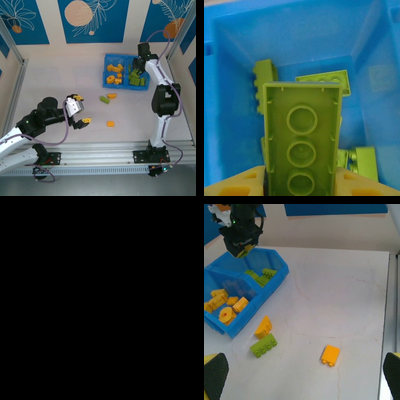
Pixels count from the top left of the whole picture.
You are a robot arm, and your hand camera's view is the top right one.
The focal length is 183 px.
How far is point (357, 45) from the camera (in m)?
0.20
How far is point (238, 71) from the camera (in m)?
0.18
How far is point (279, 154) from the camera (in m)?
0.09
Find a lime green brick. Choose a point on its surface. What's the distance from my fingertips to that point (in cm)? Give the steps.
Where the fingertips would meet: at (300, 176), depth ≈ 9.4 cm
Lime green brick: at (303, 139), depth ≈ 8.5 cm
Forward = object depth − fingertip depth = 8.5 − 9.4 = -0.9 cm
Right of the fingertips ≈ 0.1 cm
Down from the fingertips ≈ -2.1 cm
Total distance = √(forward² + right² + down²) = √((-0.9)² + 0.1² + (-2.1)²) = 2.3 cm
